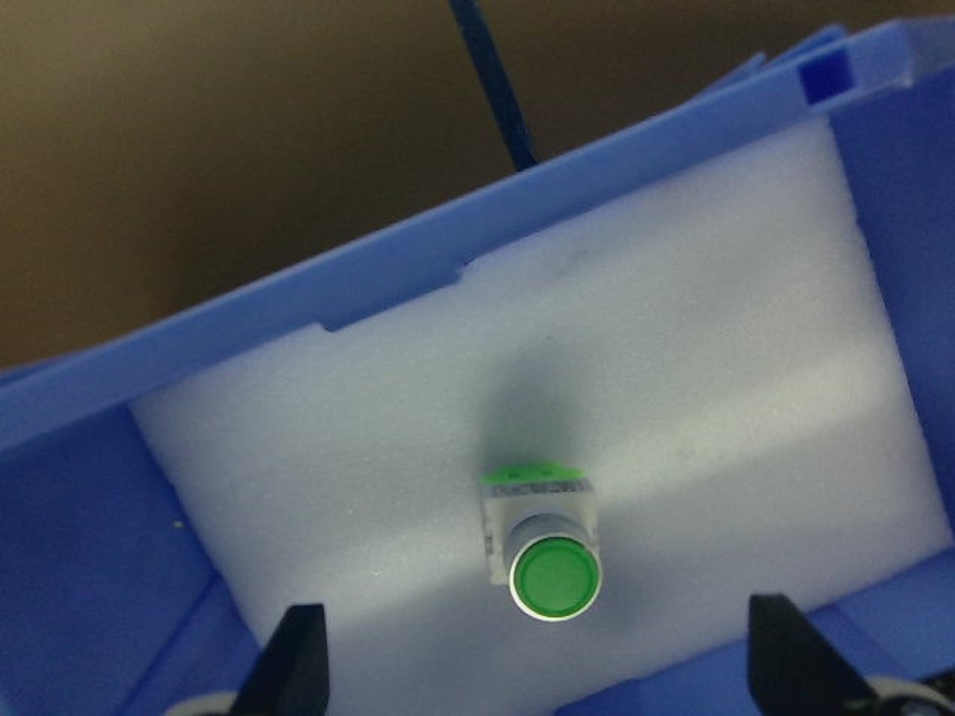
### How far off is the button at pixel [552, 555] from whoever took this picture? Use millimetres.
~242 mm.

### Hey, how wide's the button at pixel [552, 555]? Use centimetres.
~3 cm.

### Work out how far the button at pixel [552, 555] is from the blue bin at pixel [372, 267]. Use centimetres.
~14 cm.

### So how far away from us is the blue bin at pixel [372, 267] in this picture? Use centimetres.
~15 cm.

